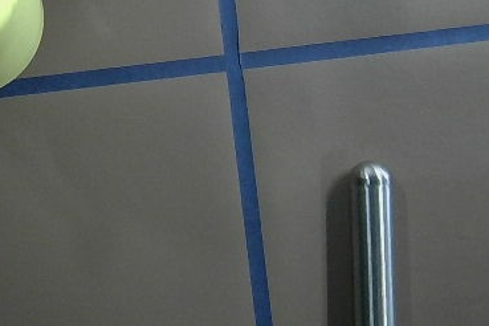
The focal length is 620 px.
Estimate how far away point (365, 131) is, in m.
0.366
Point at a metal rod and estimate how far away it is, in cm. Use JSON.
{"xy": [377, 309], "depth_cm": 34.9}
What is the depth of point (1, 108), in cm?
36.1
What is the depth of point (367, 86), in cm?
36.6
